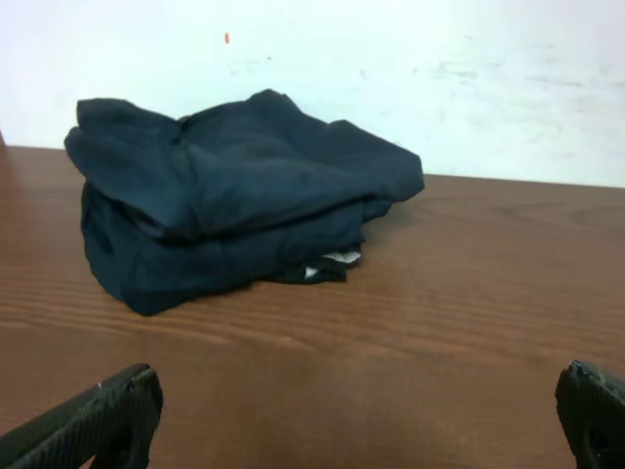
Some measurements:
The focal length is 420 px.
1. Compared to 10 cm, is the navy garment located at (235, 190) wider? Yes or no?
Yes
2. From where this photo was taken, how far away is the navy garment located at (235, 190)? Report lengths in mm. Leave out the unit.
294
